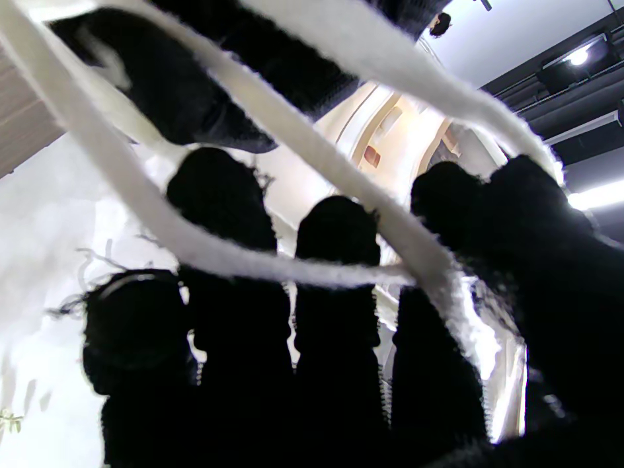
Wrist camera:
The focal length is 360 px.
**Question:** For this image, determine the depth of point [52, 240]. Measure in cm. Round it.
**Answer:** 38 cm.

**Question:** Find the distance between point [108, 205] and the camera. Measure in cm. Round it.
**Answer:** 43 cm.

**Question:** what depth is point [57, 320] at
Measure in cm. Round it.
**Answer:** 37 cm.

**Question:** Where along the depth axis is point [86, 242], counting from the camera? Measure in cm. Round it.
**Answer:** 40 cm.

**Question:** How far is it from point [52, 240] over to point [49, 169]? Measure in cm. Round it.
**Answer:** 8 cm.

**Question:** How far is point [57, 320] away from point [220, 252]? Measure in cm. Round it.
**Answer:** 40 cm.

